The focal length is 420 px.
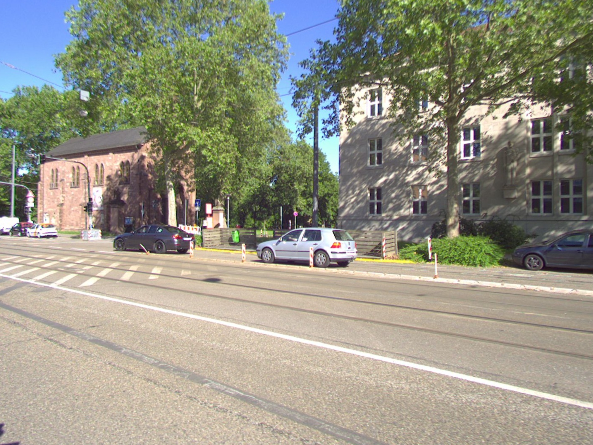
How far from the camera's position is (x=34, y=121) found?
192 feet

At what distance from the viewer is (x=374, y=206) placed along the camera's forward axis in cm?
3068

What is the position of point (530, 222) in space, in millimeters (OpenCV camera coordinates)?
(13325, -37, 24769)

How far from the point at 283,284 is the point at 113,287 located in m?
4.34

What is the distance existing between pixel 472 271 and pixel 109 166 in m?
41.6

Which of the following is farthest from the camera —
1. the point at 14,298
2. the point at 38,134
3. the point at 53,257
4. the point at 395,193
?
the point at 38,134

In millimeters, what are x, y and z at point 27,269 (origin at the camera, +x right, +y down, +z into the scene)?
(-9541, 1617, 14477)

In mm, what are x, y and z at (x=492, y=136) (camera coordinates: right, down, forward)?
(11849, -5094, 26051)

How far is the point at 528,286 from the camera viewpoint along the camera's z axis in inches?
480

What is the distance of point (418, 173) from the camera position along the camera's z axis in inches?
1131

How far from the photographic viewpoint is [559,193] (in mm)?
24348

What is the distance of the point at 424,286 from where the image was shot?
1134cm

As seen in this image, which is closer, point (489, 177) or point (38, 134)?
point (489, 177)

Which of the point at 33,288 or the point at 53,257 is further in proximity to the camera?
the point at 53,257

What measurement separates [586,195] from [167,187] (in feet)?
99.1

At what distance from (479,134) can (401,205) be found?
652cm

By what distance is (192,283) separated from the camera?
1139 centimetres

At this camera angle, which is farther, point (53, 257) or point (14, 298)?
point (53, 257)

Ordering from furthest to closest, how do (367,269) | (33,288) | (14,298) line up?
(367,269) > (33,288) > (14,298)

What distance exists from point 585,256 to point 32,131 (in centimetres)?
6617

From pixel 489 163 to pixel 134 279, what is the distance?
22224 millimetres

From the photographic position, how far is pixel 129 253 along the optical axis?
868 inches

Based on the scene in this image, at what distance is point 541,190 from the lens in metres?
24.9
